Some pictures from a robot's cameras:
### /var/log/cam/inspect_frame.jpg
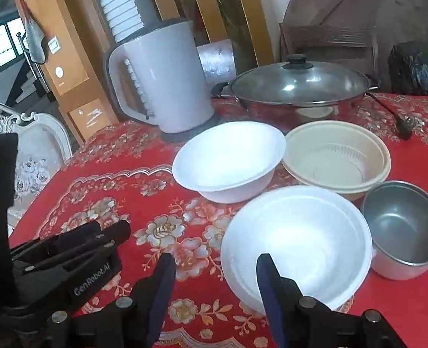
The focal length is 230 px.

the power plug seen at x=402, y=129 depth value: 11.5 inches
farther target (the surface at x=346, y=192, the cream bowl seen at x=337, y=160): the cream bowl seen at x=337, y=160
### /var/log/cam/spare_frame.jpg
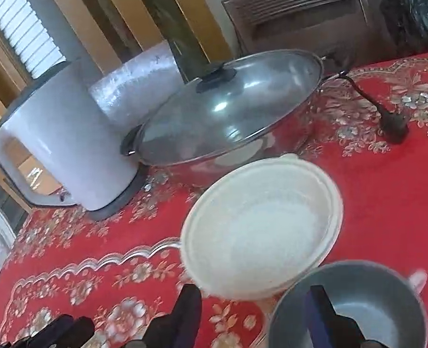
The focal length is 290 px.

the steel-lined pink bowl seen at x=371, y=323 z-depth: 6.5 inches
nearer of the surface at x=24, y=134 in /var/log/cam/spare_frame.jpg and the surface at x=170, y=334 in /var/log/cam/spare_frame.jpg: the surface at x=170, y=334 in /var/log/cam/spare_frame.jpg
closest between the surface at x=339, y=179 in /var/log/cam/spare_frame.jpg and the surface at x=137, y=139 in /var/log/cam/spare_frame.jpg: the surface at x=339, y=179 in /var/log/cam/spare_frame.jpg
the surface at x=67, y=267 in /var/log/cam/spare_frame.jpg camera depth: 16.4 inches
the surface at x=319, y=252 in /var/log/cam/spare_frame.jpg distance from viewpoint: 7.4 inches
